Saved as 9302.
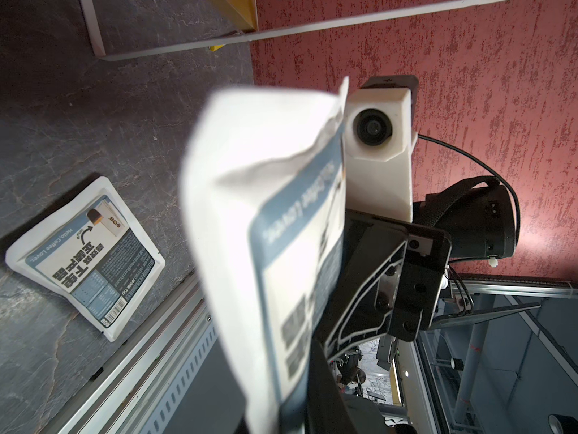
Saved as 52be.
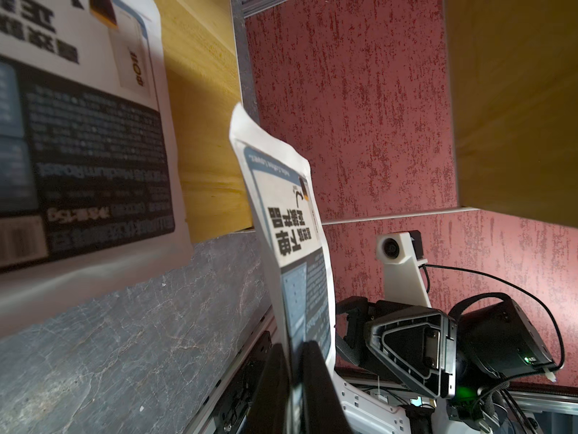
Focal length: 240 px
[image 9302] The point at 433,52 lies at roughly 56 centimetres from the camera.
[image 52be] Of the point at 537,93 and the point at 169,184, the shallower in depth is the point at 537,93.
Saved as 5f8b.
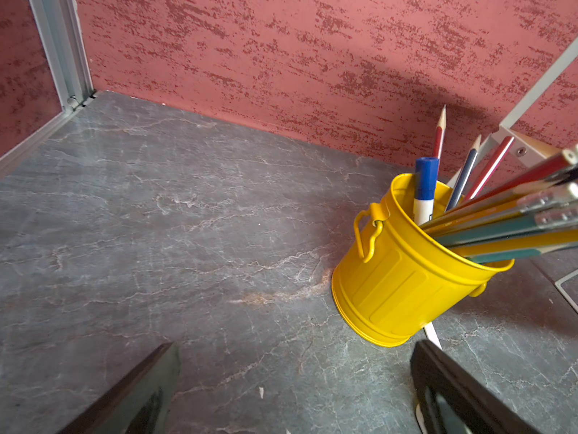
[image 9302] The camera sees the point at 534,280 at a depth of 69 centimetres.
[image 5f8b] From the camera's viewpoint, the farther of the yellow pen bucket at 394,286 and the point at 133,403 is the yellow pen bucket at 394,286.
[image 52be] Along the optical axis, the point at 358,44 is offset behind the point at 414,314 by 38 centimetres.
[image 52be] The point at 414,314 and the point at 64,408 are 31 centimetres apart.
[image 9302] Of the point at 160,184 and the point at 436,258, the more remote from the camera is the point at 160,184.
